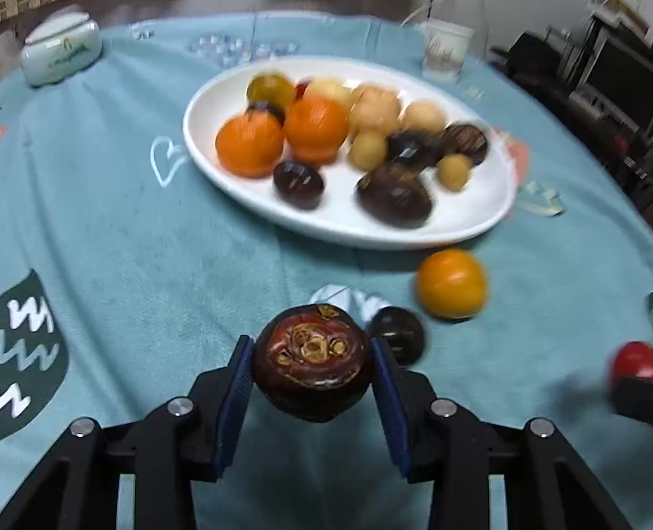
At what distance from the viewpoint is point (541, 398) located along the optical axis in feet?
0.51

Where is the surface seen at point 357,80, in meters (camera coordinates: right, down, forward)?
(0.034, -0.188, 0.309)

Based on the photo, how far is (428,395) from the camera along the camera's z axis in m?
0.09

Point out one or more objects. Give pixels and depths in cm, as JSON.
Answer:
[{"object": "brown mangosteen", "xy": [311, 370], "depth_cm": 10.2}, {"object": "tablecloth", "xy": [146, 249], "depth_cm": 17.5}]

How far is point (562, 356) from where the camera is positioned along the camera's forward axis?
0.17 m

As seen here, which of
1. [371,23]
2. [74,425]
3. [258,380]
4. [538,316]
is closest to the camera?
[74,425]

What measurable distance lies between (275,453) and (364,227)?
5.28 inches

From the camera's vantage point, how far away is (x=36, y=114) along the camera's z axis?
0.810ft

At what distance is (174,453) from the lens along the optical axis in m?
0.06

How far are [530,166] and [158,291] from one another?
13.18 inches

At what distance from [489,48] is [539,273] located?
4.330ft

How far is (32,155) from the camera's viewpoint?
0.20 metres

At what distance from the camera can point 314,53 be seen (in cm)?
40.3

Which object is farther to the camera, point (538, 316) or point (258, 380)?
point (538, 316)

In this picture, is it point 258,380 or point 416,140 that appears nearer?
point 258,380

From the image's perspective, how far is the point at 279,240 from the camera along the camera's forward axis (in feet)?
0.63

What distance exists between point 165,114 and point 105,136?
0.06 metres

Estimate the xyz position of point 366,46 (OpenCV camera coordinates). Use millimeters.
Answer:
(68, -349, 459)
